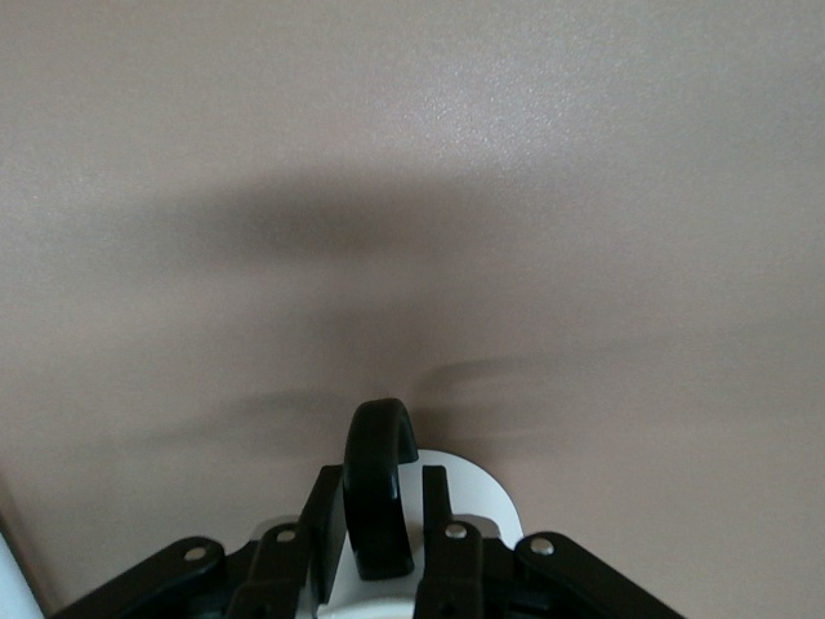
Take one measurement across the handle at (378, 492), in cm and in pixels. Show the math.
True span ≈ 5.2 cm
Endpoints: (373, 580), (384, 398)
Span in the image = √((384 - 373)² + (580 - 398)²) = 182 px
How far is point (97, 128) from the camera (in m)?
0.180
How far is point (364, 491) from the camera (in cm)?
13.0
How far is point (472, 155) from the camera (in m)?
0.178
